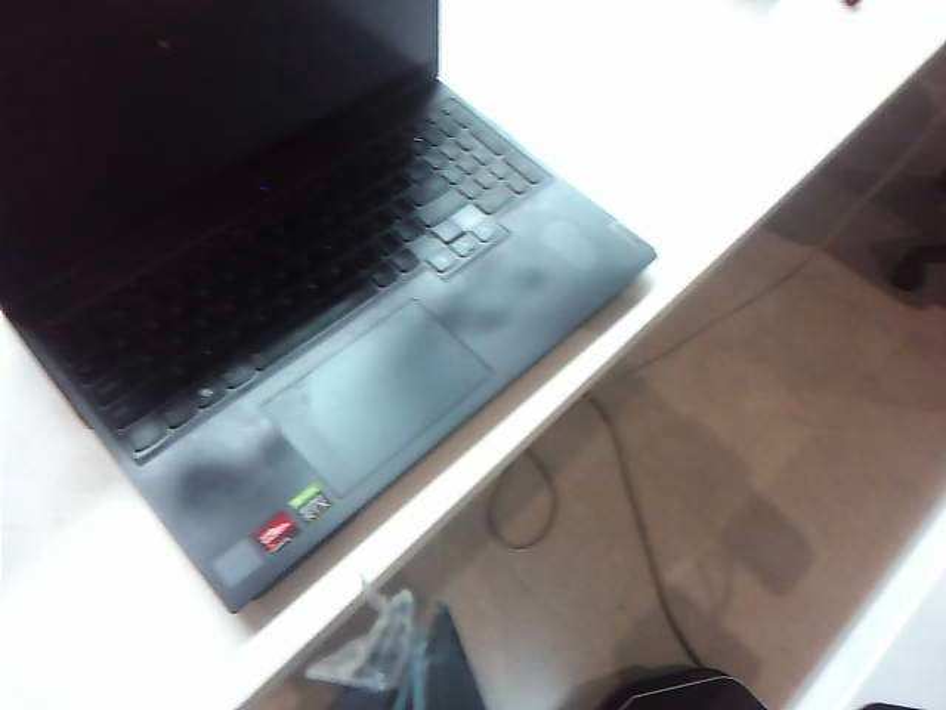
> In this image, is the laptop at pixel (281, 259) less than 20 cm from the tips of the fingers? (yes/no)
No
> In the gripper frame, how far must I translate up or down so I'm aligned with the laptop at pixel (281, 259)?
Down 8.1 cm
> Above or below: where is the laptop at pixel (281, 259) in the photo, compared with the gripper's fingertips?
Above
